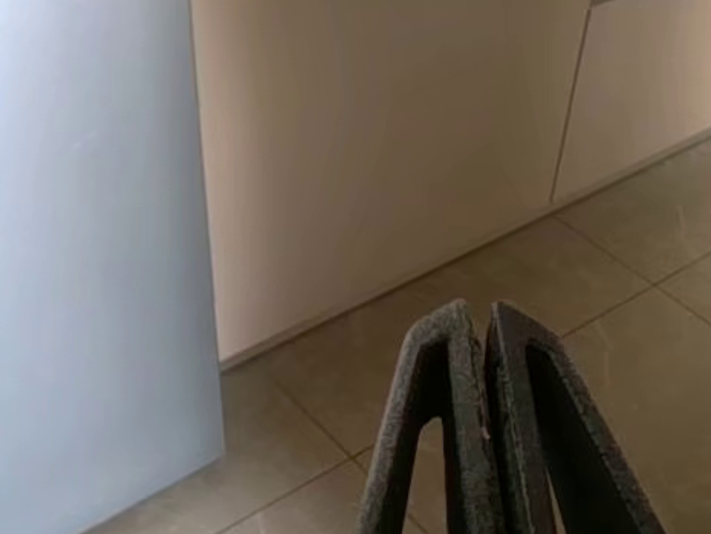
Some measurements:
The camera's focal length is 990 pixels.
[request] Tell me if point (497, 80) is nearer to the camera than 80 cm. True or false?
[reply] False.
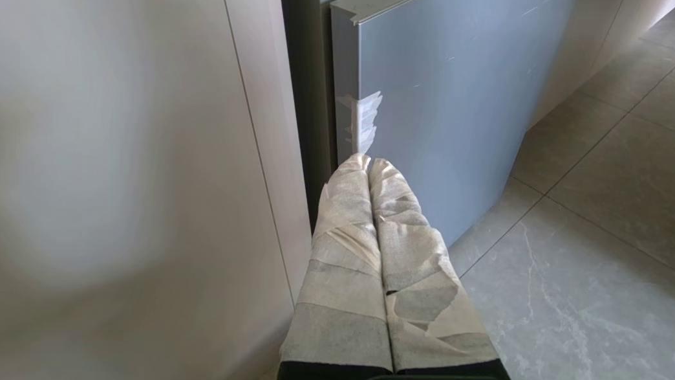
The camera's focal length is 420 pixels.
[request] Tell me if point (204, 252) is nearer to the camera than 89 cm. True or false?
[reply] True.
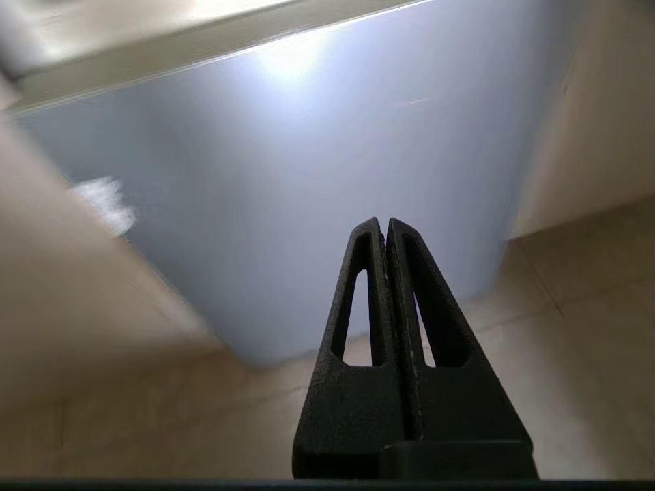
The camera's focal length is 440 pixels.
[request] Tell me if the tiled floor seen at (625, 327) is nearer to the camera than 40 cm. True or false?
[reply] False.
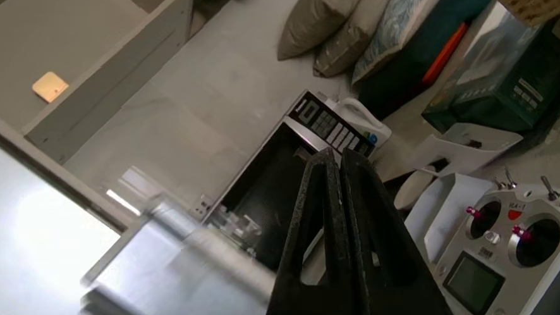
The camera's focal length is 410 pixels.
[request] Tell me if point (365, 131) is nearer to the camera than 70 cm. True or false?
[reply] False.
